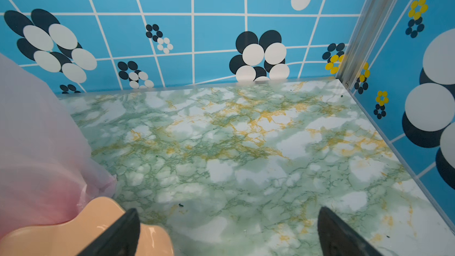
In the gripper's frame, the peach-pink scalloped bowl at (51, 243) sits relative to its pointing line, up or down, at 5.5 inches down.
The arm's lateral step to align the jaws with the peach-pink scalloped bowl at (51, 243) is 8.2 inches to the left.
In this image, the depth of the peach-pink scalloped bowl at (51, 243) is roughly 8.5 inches.
